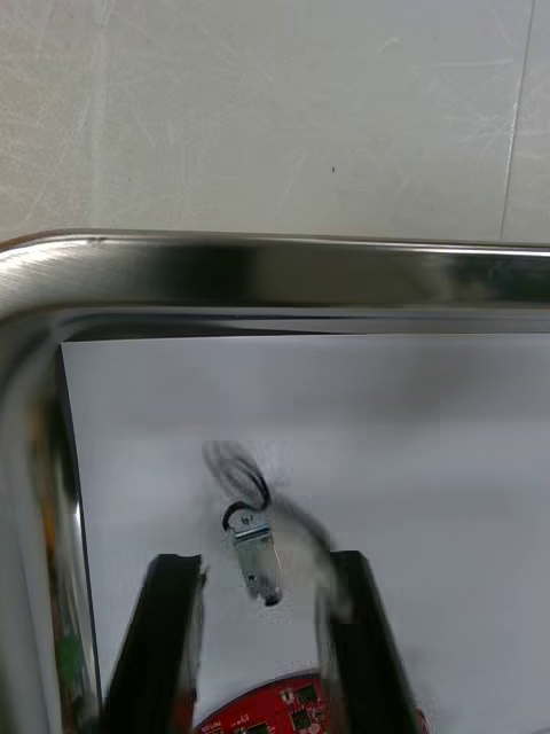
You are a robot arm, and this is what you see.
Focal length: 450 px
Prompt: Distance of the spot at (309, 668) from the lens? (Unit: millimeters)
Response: about 141 mm

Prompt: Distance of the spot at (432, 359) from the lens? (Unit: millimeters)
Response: about 117 mm

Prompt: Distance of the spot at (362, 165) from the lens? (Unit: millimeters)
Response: about 103 mm

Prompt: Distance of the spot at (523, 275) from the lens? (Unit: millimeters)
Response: about 83 mm

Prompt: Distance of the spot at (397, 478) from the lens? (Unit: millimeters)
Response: about 126 mm

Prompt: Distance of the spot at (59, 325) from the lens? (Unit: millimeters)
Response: about 84 mm

